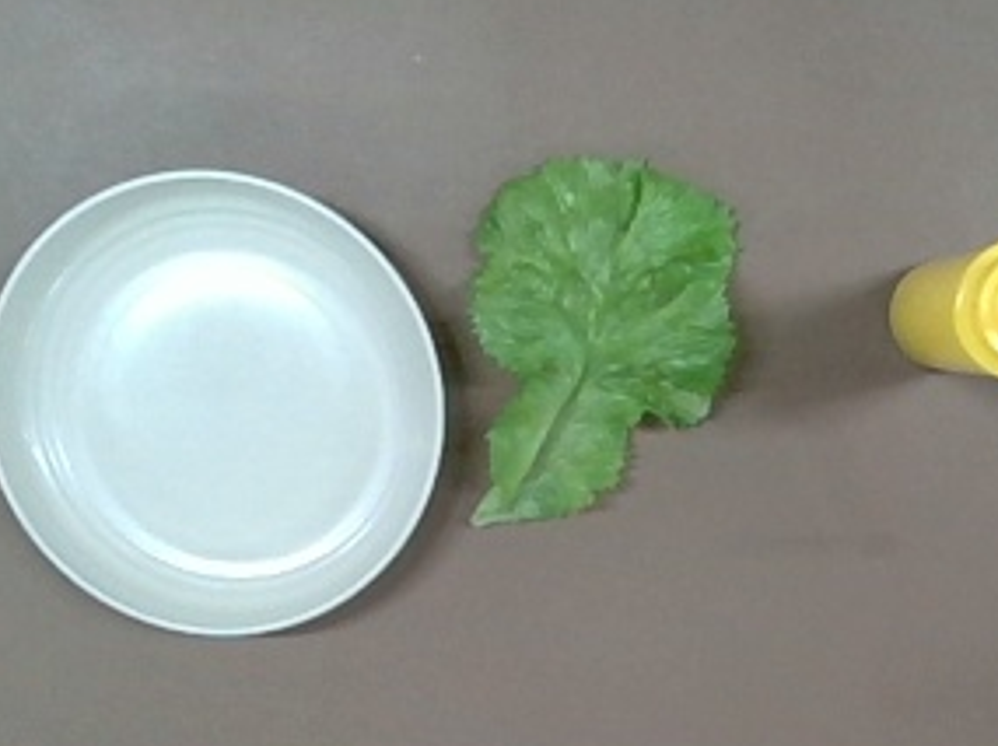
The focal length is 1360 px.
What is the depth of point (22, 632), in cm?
62.3
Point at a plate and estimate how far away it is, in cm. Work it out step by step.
Position in the image: (211, 365)
Edge pixels: (211, 173), (211, 632)
Size in pixels = 632 - 173 = 459 px
True size ≈ 19.8 cm
Distance from the camera = focal length * true size / size in pixels = 1360 * 19.8 / 459 = 58.7 cm
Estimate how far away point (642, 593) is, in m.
0.621
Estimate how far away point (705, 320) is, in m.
0.576
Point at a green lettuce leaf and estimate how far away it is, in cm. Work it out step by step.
Position in the image: (607, 257)
Edge pixels: (605, 162), (605, 492)
Size in pixels = 492 - 162 = 330 px
True size ≈ 14.0 cm
Distance from the camera = focal length * true size / size in pixels = 1360 * 14.0 / 330 = 57.7 cm
